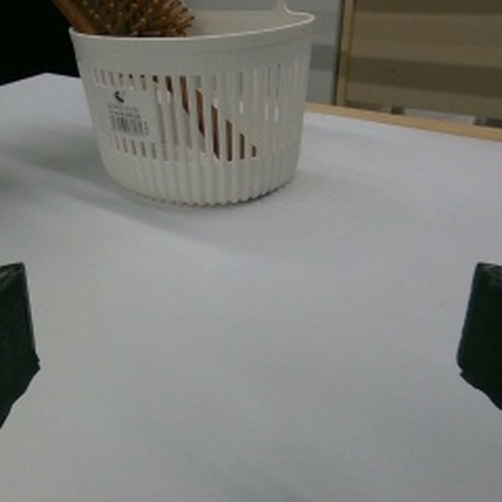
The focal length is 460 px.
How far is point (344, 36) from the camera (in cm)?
135.5
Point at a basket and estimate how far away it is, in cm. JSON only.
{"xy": [197, 97], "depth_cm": 25.3}
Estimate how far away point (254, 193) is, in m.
0.29
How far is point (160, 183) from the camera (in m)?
0.28
